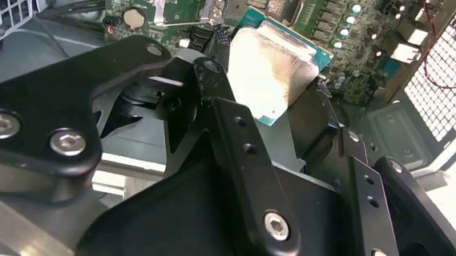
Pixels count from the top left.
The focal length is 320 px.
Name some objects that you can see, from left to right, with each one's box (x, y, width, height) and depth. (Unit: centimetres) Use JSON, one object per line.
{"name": "black cable", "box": [40, 4, 65, 14], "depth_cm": 31.9}
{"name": "black cable", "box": [46, 16, 58, 19], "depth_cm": 34.1}

